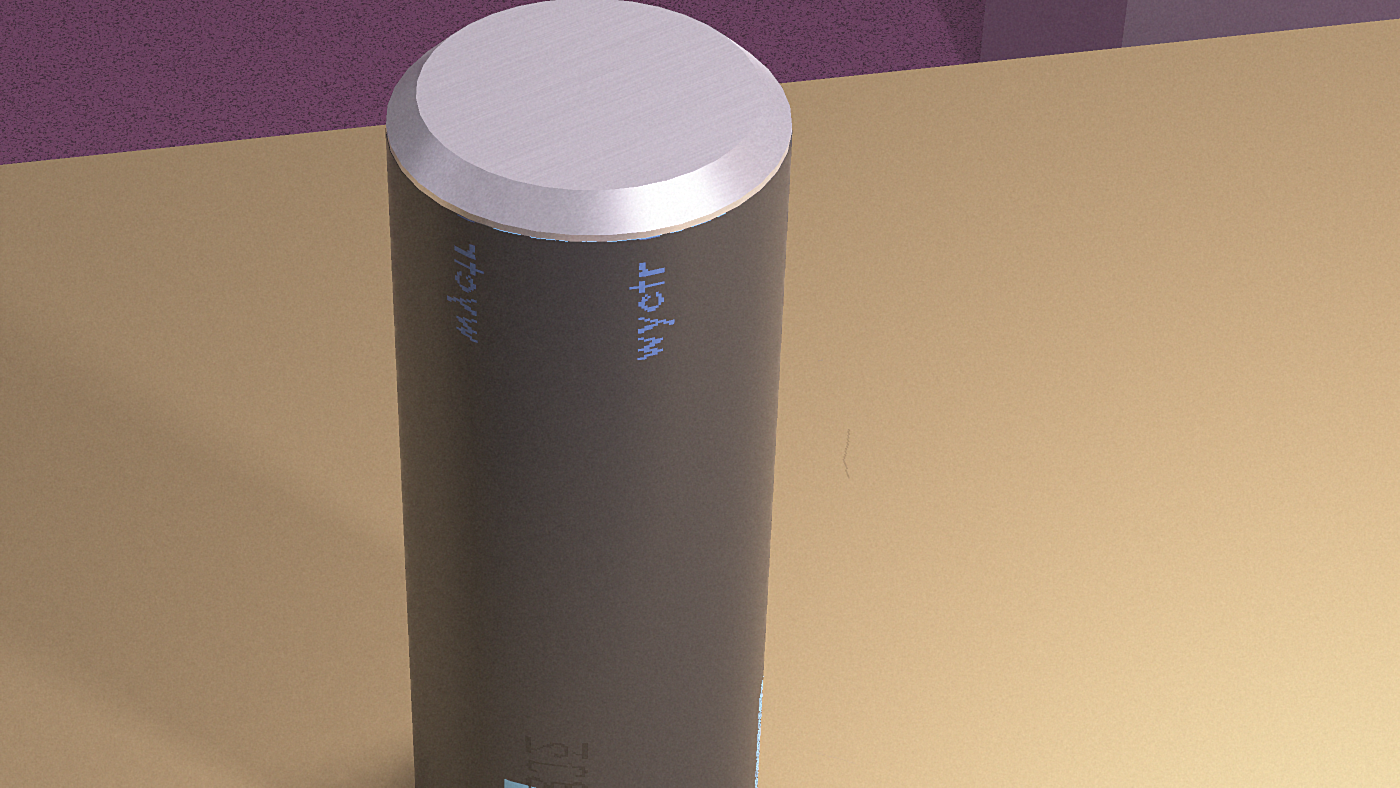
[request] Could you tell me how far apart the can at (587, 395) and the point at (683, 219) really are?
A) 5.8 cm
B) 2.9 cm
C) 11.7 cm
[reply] B
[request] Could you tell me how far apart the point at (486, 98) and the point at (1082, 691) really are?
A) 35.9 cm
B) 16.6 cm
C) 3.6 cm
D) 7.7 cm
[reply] B
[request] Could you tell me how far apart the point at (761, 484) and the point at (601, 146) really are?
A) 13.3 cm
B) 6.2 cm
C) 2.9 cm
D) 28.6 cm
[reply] B
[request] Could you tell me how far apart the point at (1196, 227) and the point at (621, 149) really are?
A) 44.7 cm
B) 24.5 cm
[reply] B
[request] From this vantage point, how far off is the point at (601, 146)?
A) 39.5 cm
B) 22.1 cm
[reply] A
